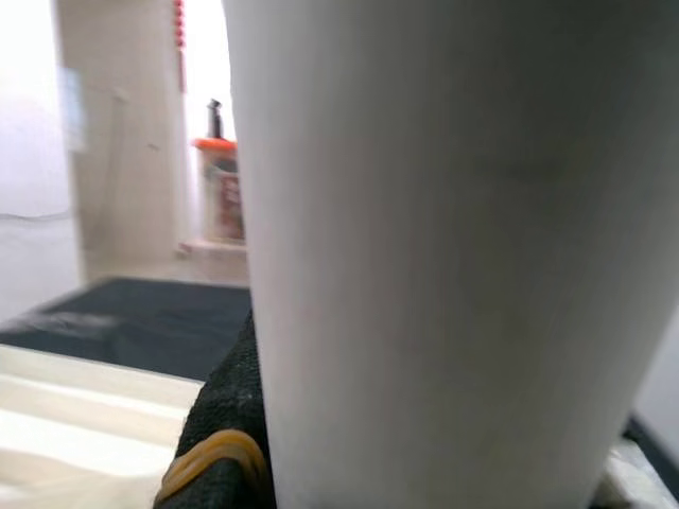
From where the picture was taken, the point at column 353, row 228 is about 4.7 cm away.
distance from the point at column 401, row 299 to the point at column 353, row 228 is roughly 1.0 cm
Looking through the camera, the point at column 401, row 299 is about 4.8 cm away.
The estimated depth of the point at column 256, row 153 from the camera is 5.3 cm.
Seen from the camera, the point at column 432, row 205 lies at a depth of 4.3 cm.
